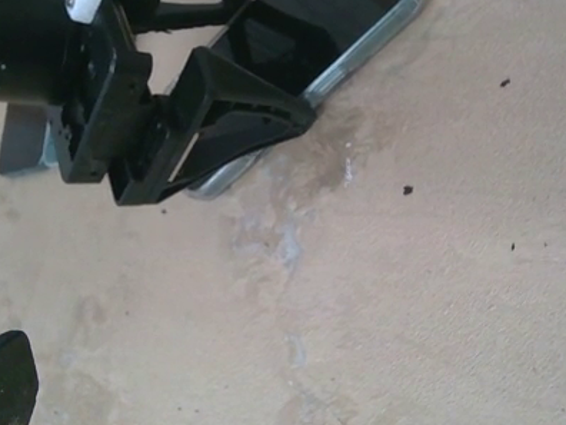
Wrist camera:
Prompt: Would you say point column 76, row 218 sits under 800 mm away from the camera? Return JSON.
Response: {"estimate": true}

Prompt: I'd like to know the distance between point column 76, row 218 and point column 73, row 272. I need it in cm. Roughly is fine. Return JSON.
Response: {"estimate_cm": 3}

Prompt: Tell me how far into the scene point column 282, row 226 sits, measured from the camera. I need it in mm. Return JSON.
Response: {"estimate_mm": 255}

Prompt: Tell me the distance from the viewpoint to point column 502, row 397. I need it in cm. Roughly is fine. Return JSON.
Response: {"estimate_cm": 18}

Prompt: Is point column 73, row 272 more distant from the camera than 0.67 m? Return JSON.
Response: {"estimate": false}

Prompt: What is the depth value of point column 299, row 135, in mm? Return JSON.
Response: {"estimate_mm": 251}

